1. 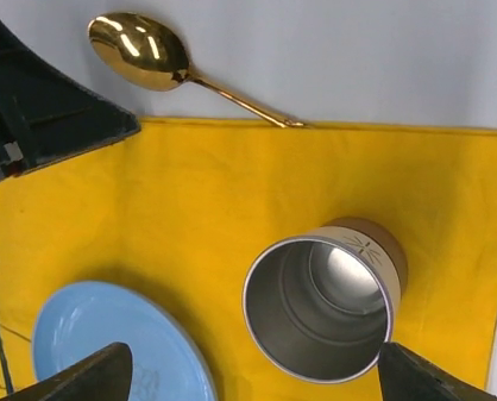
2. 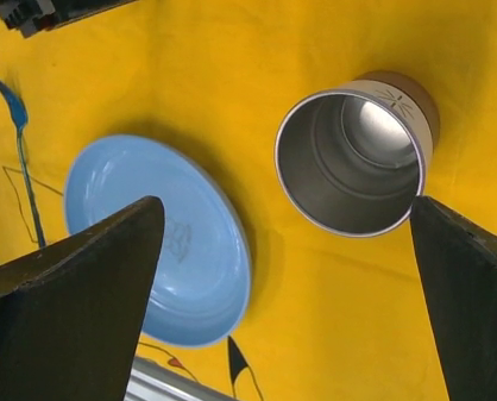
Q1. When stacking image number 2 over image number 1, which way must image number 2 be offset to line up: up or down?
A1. Down

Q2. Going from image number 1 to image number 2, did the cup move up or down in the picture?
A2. Up

